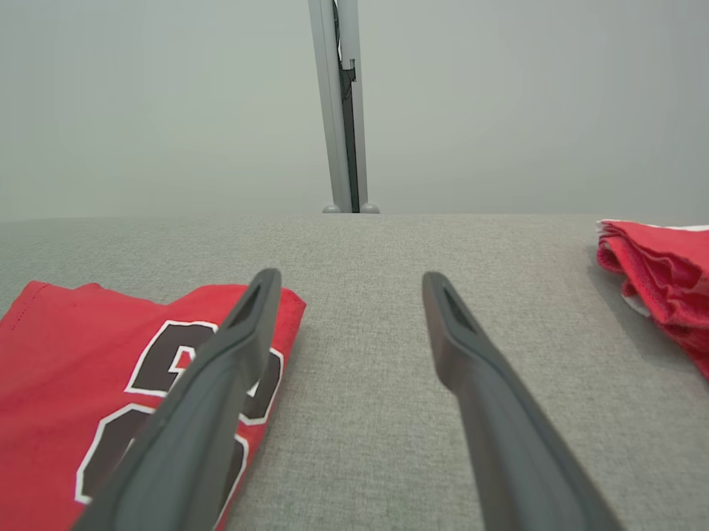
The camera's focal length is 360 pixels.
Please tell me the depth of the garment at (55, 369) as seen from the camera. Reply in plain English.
I'd say 0.18 metres.
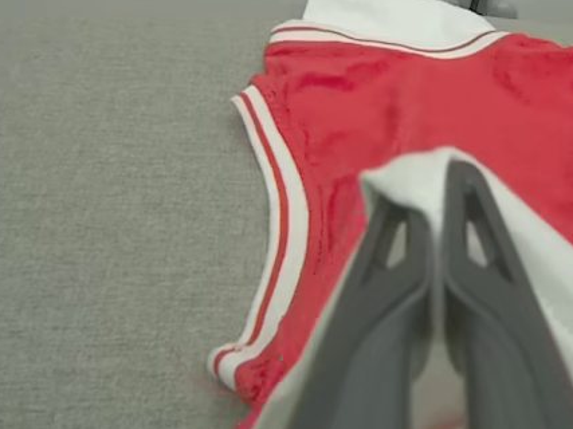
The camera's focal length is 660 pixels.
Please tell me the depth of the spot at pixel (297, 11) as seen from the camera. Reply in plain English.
I'd say 0.43 metres.
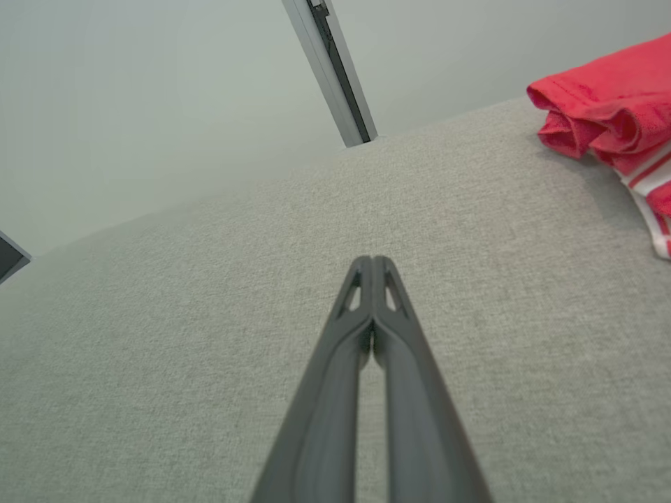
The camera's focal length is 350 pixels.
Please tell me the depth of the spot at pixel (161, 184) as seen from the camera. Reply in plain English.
I'd say 0.82 metres.
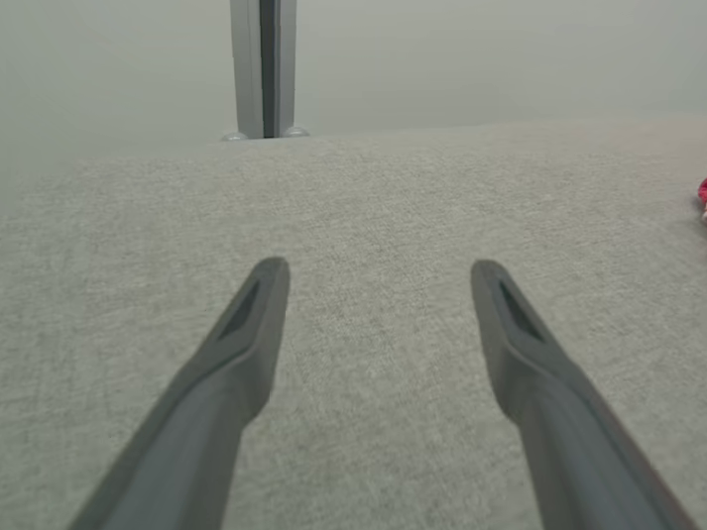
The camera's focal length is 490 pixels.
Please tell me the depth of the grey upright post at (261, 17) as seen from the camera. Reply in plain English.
I'd say 0.53 metres.
